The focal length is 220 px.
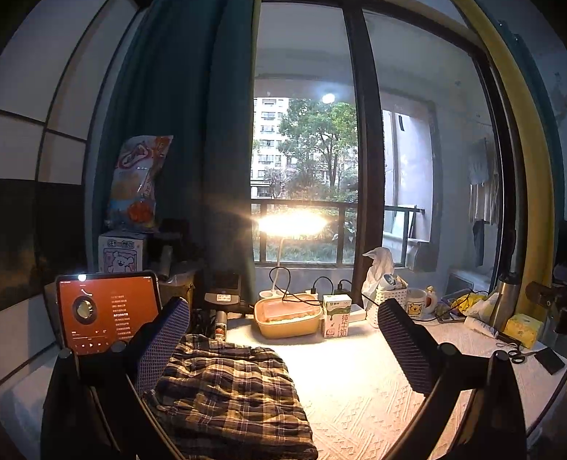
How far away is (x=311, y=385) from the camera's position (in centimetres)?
34.1

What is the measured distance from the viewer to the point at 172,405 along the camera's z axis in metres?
0.21

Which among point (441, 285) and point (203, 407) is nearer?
point (203, 407)

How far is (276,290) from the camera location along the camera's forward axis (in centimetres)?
66.1

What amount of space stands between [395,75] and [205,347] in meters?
2.54

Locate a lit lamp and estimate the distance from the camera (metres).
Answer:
[291, 222], 0.504 metres

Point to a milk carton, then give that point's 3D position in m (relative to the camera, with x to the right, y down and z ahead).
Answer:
(336, 316), at (0.133, 0.214, 0.518)

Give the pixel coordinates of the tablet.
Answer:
(107, 316)

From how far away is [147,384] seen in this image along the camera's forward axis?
6.1 centimetres

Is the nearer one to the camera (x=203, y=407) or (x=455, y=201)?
(x=203, y=407)

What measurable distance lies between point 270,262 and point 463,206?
2.05 metres

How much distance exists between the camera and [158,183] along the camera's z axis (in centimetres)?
58.2

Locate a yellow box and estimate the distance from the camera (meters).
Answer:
(287,319), 0.506 meters

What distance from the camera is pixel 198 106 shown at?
1.802 feet

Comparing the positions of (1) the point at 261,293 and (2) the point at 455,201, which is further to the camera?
(2) the point at 455,201

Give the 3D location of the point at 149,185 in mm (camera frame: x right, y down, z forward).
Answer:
(-370, -126, 537)

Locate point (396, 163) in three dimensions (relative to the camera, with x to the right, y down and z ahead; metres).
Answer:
(1.472, -0.876, 2.579)

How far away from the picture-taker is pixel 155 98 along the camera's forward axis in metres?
0.54

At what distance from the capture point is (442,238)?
198.0 centimetres

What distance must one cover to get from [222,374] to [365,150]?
2.305 feet

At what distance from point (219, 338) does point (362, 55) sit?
39.85 inches

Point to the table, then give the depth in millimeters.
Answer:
(358,388), 322 millimeters
